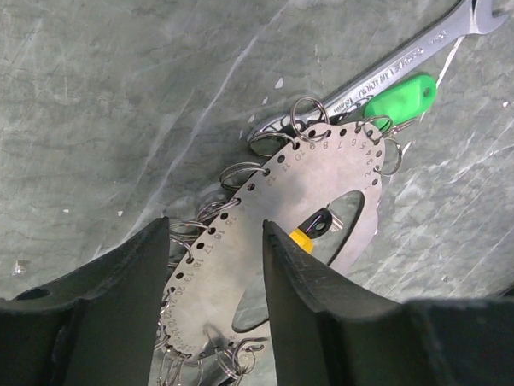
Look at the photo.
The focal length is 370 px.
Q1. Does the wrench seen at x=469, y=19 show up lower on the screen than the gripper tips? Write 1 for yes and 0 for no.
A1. 0

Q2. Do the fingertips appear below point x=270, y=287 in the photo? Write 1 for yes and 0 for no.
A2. 0

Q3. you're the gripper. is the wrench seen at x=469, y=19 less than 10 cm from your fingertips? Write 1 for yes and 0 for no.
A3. 0

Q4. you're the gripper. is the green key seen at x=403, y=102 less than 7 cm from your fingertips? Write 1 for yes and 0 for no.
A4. 0

